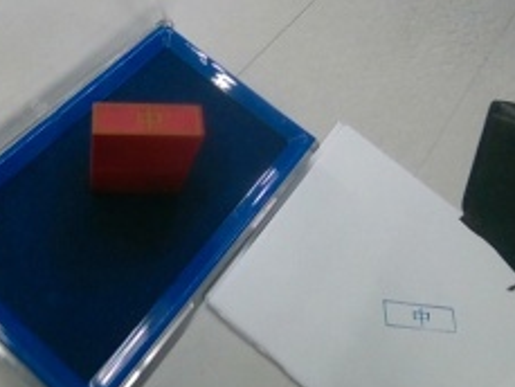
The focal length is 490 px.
Prompt: Give me the width of the small red block near <149, 147>, please. Use centimeters. Number only.
Response: 3.3

Prompt: How far off is the small red block near <149, 147> from the open blue case near <55, 273>? Use centimeters. Number only.
Response: 5.3

